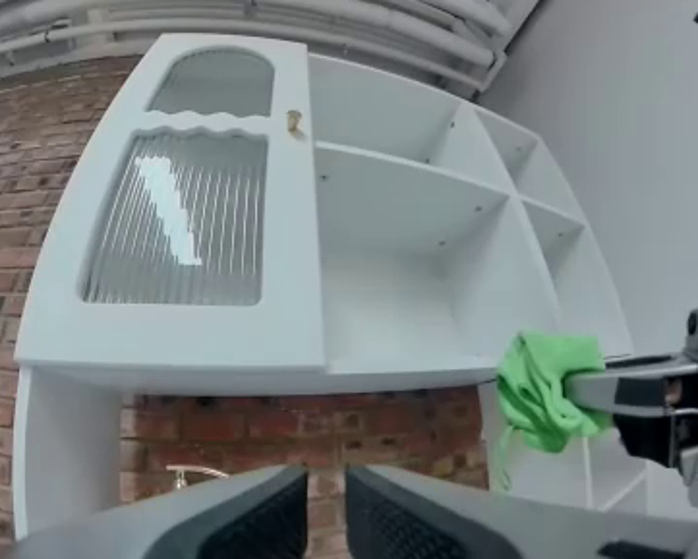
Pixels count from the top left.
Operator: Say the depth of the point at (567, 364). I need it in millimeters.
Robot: 194 mm
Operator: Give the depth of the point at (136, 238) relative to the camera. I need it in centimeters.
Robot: 26.1 cm
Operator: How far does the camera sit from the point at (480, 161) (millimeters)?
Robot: 624 mm
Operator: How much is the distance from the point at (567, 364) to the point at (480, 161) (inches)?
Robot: 21.9 in
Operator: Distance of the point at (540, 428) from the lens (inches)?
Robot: 7.7 in
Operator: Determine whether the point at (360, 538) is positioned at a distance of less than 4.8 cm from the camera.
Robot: no
